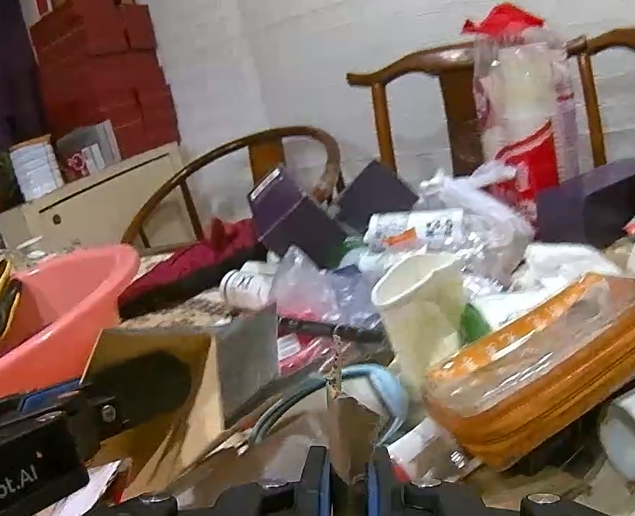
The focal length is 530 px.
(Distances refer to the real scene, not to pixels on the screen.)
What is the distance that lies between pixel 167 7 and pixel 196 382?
1808 mm

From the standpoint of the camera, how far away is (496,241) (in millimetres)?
447

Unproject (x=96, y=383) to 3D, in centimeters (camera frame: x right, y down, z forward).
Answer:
(-6.5, 3.5, 14.6)

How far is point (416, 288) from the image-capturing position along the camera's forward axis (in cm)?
27.8

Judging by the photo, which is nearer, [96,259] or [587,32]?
[96,259]

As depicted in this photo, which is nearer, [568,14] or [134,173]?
[568,14]

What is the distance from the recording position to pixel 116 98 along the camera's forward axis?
1559mm

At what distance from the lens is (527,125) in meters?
0.50

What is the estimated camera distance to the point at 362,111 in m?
1.51

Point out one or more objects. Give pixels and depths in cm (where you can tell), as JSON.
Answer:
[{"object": "paper cup", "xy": [422, 317], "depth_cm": 28.7}, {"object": "pink basin", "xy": [75, 309]}]

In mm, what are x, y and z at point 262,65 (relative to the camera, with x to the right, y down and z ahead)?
(-173, -600, 1617)

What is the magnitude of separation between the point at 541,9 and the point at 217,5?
3.201 ft

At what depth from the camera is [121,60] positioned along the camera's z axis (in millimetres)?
1584

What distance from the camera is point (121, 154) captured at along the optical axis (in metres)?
1.56

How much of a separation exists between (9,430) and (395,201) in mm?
423

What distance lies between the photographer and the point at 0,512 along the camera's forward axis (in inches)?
3.76

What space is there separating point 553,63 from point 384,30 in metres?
1.02

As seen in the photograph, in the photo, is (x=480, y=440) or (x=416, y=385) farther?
(x=416, y=385)
